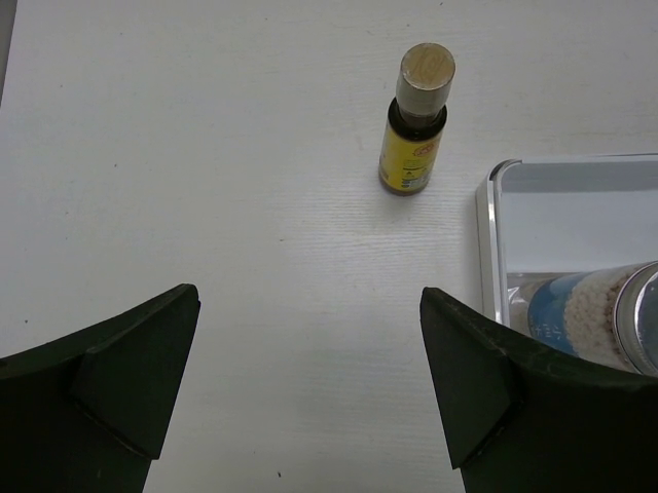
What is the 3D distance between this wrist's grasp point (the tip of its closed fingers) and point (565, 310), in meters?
0.161

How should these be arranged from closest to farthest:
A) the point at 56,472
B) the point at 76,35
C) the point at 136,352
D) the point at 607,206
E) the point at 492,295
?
the point at 56,472
the point at 136,352
the point at 492,295
the point at 607,206
the point at 76,35

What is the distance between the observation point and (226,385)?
33.5cm

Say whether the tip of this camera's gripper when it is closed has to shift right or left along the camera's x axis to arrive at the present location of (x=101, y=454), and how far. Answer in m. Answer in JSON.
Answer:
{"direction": "left", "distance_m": 0.043}

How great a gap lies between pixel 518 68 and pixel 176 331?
37.0 cm

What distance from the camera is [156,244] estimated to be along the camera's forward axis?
0.366 meters

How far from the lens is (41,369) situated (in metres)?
0.072

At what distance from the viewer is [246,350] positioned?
339 mm

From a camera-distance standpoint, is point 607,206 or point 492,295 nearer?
point 492,295

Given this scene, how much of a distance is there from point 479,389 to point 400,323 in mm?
239

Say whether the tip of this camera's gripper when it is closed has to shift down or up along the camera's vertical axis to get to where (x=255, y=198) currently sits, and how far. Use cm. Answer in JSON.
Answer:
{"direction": "up", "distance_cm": 6.3}

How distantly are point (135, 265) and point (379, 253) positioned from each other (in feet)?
0.721

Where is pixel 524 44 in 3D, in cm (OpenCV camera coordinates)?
(18.4, -18.6, 36.1)

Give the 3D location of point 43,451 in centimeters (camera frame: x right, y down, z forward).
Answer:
(-4.9, 3.5, 7.0)

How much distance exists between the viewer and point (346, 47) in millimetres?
380

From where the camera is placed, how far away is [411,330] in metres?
0.326

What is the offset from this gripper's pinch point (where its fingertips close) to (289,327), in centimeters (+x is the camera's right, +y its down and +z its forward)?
(-2.1, 4.7, 18.9)

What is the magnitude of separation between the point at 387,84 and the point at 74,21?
34.2 cm

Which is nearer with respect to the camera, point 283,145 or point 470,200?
point 470,200

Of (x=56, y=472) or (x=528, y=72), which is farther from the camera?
(x=528, y=72)

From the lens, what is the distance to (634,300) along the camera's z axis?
17.0 centimetres

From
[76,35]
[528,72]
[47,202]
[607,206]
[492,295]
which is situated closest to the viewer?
[492,295]

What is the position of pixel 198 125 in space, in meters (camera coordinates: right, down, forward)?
(-0.117, -0.119, 0.383)

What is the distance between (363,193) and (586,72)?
0.223 meters

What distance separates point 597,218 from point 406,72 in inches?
8.71

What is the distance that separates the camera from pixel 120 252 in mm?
369

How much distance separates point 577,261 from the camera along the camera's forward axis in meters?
0.315
